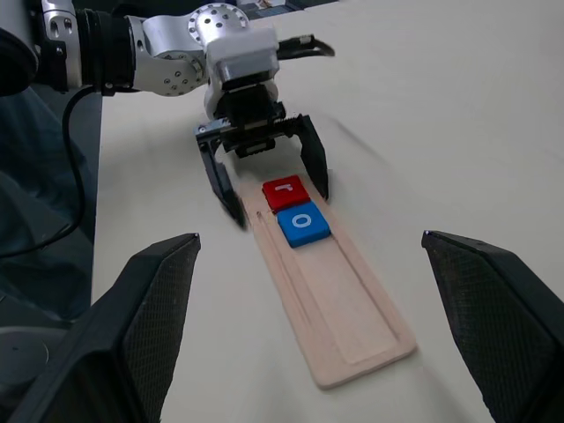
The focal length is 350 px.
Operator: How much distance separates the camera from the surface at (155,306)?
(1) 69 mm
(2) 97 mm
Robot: (1) 69 mm
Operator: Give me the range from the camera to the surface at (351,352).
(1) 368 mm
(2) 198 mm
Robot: (2) 198 mm
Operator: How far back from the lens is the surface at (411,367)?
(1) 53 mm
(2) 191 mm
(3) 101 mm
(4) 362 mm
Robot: (2) 191 mm
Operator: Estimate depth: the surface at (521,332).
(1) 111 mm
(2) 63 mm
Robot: (2) 63 mm
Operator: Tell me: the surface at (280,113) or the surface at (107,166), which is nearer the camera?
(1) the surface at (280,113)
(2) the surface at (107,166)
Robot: (1) the surface at (280,113)
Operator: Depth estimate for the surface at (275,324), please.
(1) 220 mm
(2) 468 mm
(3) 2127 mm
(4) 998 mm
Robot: (1) 220 mm
